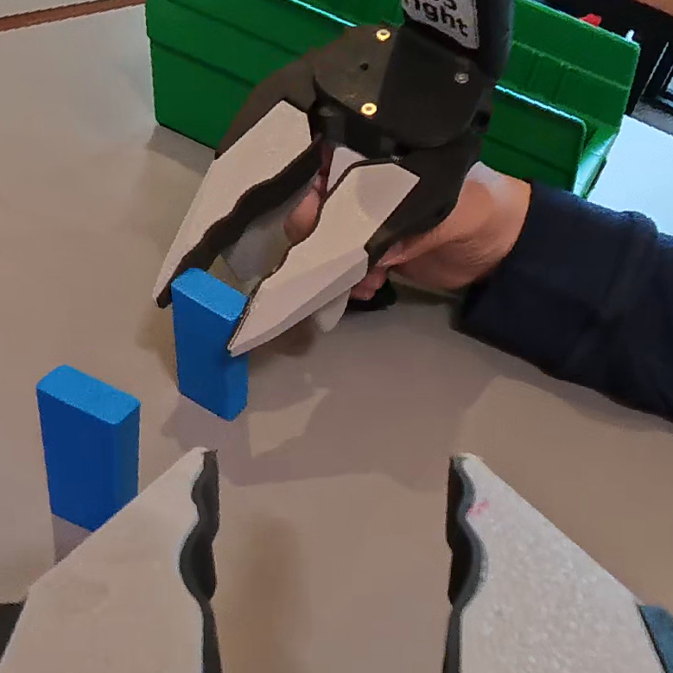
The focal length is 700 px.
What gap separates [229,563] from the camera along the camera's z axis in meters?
0.249

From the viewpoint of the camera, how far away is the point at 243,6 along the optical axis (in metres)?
0.453

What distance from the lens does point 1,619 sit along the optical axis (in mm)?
83

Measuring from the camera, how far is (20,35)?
59.0 cm

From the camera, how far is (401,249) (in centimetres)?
32.0

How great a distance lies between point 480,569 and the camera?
0.307 ft

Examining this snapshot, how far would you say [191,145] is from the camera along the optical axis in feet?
1.699
